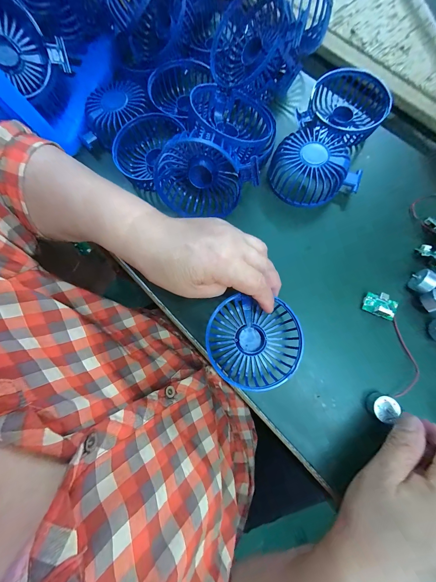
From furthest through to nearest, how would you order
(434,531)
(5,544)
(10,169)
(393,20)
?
(393,20) → (10,169) → (434,531) → (5,544)

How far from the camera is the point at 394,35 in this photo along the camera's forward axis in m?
0.29

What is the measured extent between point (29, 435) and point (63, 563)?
0.219 ft

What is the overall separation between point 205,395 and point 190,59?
431mm

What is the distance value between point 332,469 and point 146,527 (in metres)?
0.17

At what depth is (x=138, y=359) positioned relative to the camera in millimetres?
260

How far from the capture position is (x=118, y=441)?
0.19 m

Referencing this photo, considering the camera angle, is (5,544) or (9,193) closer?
(5,544)

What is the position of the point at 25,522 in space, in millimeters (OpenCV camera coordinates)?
(-109, 131, 125)

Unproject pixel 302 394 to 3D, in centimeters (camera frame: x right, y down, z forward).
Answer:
(8.5, 10.4, 22.3)

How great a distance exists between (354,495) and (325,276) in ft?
0.65

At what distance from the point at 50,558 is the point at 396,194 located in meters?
0.42

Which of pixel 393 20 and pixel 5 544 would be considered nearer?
pixel 5 544

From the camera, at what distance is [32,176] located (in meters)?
0.20

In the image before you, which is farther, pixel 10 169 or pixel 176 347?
pixel 176 347

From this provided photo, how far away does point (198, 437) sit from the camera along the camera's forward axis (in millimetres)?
249

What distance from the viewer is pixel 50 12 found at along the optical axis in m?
0.25

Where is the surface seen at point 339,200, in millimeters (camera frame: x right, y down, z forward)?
(150, -112, 272)

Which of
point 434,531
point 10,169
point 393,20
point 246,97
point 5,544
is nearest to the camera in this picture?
point 5,544

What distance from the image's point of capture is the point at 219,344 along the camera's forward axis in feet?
0.77

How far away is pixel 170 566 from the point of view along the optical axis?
0.15m

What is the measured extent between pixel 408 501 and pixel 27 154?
421mm

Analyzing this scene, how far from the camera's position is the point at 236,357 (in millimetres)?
231
